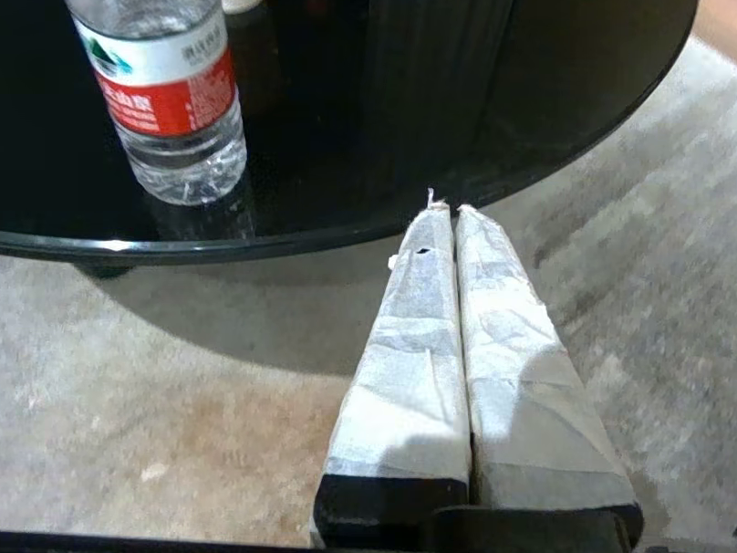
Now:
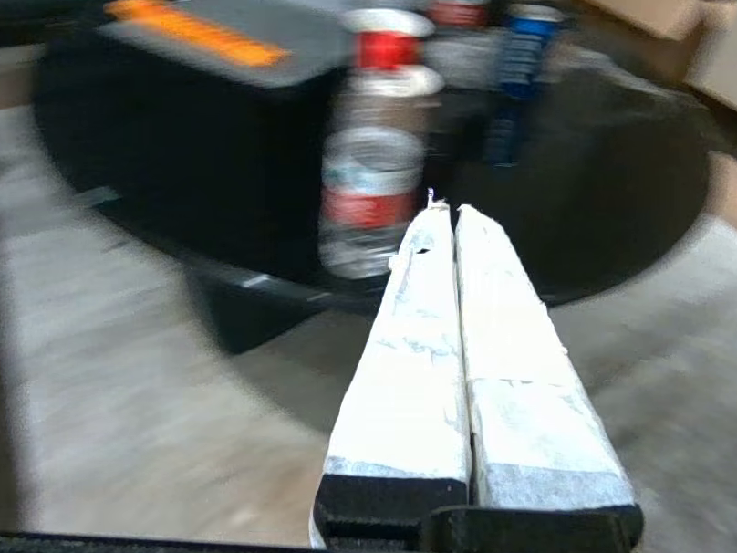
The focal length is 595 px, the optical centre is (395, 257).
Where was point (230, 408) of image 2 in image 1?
[118, 345]
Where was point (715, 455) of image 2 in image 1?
[681, 306]
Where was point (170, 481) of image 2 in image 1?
[55, 448]
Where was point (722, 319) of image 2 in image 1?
[682, 146]
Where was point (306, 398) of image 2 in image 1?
[211, 317]
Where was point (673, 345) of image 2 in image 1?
[632, 185]
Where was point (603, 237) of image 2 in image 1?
[549, 86]
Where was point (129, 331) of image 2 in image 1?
out of view
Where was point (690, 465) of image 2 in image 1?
[655, 321]
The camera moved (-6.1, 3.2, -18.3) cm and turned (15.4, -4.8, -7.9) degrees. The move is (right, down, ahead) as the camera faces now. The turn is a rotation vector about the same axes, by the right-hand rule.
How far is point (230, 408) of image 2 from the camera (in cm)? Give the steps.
Match in image 1: (118, 345)
Lens distortion: small
Without the rotation = (118, 345) rotated by (-15.4, 4.8, 7.9) degrees = (139, 474)
Disparity in x = 139 - 230 = -91 px
Pixels from centre = 139 - 395 = -256 px
Depth = (focal length * move right - pixels from centre * move ahead) / disparity = (595 * (-6.1) - (-256) * (-18.3)) / (-91) = (-3629.5 - 4684.8) / (-91) = -8314.3 / (-91) = 91.4 cm
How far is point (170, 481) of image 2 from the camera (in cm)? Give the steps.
Match in image 1: (55, 448)
Lens distortion: small
Without the rotation = (55, 448) rotated by (-15.4, 4.8, 7.9) degrees = (47, 579)
Disparity in x = 47 - 170 = -123 px
Pixels from centre = 47 - 395 = -348 px
Depth = (focal length * move right - pixels from centre * move ahead) / disparity = (595 * (-6.1) - (-348) * (-18.3)) / (-123) = (-3629.5 - 6368.4) / (-123) = -9997.9 / (-123) = 81.3 cm
